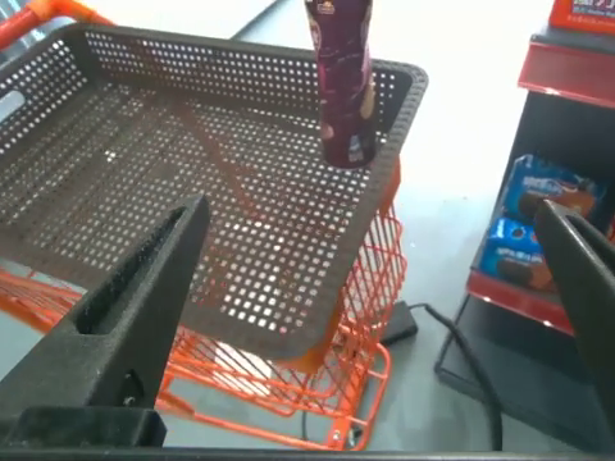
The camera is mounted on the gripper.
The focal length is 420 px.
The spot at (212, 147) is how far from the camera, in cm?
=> Approx. 51.9cm.
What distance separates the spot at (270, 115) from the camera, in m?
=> Approx. 0.545m.
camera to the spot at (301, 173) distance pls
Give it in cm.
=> Approx. 47.6cm.
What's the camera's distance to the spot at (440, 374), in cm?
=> Approx. 93.2cm.
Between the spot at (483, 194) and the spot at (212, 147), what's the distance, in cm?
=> Approx. 105.8cm.
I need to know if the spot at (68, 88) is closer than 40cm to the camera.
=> Nope.
